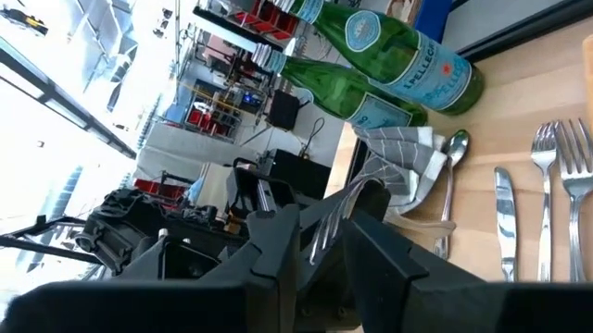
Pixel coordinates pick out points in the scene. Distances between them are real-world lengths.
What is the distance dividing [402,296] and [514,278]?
12.70 inches

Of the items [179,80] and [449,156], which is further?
[179,80]

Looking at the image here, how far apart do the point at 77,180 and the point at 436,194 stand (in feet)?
14.744

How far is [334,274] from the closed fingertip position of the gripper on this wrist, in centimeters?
5.8

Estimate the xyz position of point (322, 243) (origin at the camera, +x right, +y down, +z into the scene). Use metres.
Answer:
(0.014, 0.040, 0.154)

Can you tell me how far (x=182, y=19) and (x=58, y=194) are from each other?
2882 millimetres

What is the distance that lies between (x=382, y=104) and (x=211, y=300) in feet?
1.540

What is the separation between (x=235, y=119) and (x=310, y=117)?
5.160 feet

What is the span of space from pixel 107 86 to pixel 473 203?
4.962m

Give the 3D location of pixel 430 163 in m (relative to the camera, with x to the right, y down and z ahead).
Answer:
(0.188, -0.004, 0.417)

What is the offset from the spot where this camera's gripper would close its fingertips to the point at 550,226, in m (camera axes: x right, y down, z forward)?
(0.238, 0.039, 0.179)

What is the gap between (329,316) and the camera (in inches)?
6.10

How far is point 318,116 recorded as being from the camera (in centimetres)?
349.0

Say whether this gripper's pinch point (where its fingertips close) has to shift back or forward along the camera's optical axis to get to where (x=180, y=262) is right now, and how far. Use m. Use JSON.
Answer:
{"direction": "forward", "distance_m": 0.057}

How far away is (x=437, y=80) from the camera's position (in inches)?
15.41

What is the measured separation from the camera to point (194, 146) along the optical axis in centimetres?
326.3

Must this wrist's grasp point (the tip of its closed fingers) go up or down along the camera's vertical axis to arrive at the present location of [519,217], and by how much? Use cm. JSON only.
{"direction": "down", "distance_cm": 3.6}

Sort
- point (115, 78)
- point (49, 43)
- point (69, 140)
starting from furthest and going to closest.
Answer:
1. point (115, 78)
2. point (69, 140)
3. point (49, 43)

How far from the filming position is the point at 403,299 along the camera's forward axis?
63 mm

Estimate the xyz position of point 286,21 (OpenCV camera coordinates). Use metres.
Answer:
(-0.106, -1.908, 3.944)

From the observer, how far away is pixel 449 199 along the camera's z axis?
40.5 cm

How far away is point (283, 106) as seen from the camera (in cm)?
383.4

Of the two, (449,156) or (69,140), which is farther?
(69,140)

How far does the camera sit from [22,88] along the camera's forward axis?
293.1cm

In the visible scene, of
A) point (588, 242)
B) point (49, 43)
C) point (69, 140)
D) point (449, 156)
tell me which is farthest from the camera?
point (69, 140)

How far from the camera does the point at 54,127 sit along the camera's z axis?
11.223 feet

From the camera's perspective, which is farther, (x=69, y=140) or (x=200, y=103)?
(x=200, y=103)
